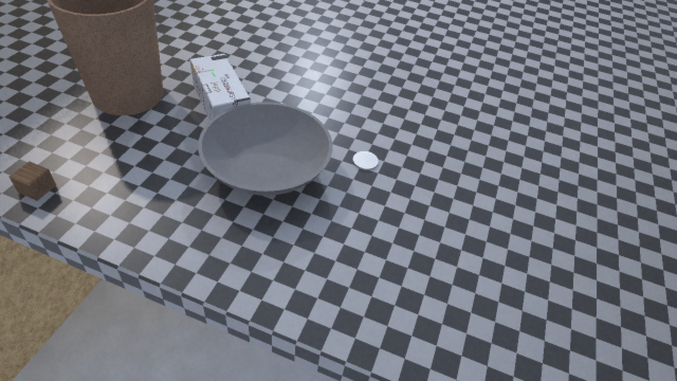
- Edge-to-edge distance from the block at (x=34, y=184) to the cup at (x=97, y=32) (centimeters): 8.9 centimeters
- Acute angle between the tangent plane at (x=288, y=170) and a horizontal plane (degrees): 0°
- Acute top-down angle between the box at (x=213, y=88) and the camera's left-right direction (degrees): 64°
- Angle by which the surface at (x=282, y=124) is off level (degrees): 47°
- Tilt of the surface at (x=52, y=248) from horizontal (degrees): 90°
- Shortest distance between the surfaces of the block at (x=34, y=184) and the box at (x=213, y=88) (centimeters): 13.5 centimeters
